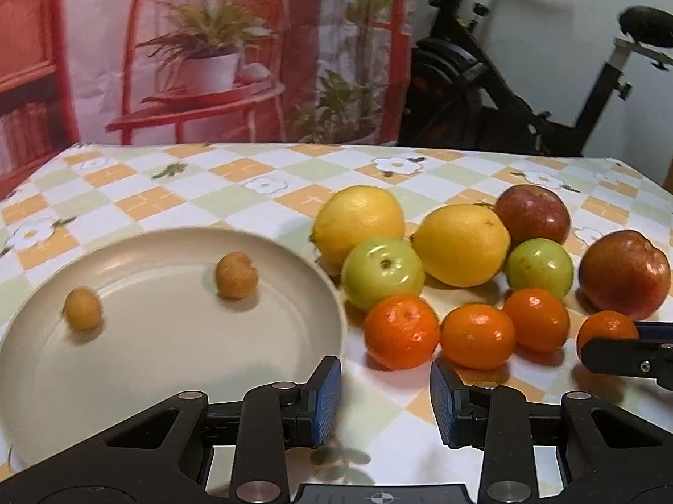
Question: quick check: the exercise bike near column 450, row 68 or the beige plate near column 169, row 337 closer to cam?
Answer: the beige plate

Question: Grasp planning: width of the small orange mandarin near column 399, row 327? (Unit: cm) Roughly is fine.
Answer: roughly 4 cm

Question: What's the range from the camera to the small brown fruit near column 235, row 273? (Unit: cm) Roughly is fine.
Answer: roughly 24 cm

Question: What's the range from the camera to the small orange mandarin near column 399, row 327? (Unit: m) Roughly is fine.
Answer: roughly 0.21 m

